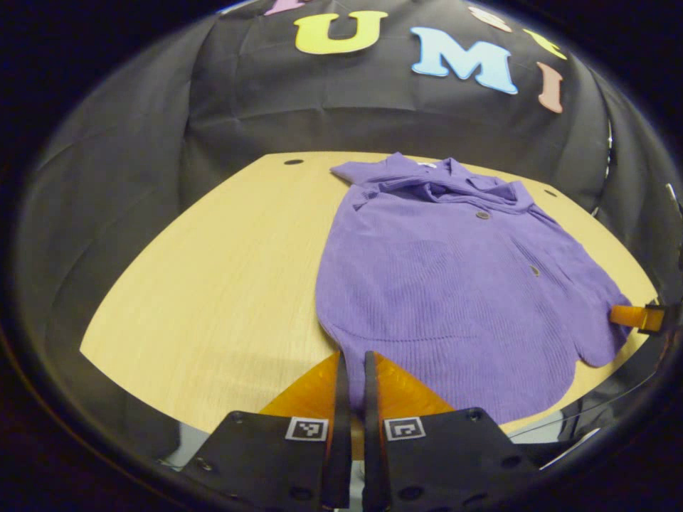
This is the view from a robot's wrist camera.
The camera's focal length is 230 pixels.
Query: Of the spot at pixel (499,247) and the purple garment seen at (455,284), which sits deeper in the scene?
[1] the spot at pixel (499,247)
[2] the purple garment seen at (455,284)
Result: [1] the spot at pixel (499,247)
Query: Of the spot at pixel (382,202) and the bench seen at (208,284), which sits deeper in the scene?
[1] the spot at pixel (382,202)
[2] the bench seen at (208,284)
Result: [1] the spot at pixel (382,202)
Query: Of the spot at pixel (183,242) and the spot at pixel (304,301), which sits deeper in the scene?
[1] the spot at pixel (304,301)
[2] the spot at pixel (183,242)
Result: [2] the spot at pixel (183,242)
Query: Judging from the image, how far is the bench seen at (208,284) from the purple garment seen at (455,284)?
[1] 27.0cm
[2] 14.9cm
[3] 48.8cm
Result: [1] 27.0cm
